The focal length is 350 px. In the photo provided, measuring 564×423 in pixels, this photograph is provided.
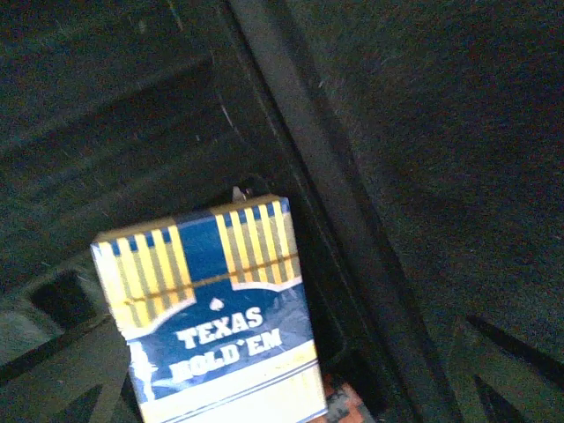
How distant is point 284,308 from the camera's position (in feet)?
0.410

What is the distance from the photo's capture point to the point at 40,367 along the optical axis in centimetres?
6.1

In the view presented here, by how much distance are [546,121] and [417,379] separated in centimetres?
12.9

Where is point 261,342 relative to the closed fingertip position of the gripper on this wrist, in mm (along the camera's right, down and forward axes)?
(-9, 13, 28)

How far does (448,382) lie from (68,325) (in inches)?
6.70

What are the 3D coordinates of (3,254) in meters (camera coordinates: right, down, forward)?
(-0.098, 0.015, 0.120)

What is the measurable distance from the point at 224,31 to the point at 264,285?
0.294 feet

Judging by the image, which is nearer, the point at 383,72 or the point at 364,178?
the point at 383,72

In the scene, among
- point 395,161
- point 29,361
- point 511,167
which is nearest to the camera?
point 29,361

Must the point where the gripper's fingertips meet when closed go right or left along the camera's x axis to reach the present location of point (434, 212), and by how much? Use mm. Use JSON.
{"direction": "right", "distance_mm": 52}

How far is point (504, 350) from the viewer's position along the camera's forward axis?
2.81 inches

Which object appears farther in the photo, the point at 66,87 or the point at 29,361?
the point at 66,87

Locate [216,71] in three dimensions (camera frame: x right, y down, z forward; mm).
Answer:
(-25, -53, 132)

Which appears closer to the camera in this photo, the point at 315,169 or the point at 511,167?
the point at 511,167

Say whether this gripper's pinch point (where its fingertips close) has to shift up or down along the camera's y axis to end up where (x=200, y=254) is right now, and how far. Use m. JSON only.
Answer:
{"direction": "up", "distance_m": 0.020}

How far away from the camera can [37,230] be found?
12.2cm

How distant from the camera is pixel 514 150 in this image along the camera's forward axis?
9.4 cm

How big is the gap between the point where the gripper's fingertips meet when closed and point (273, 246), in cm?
3.4

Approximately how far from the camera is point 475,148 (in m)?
0.100

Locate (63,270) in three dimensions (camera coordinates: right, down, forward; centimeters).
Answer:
(-7.6, 2.1, 11.9)

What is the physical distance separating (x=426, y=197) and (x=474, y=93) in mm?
39

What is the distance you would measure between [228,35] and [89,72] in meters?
0.054

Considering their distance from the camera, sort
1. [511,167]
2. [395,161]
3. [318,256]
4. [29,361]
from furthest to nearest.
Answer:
[318,256] → [395,161] → [511,167] → [29,361]

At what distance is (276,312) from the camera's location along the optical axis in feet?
0.406

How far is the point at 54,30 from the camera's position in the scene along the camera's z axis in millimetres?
121

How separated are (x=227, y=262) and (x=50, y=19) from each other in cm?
10.6

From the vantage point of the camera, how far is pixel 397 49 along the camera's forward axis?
99 millimetres
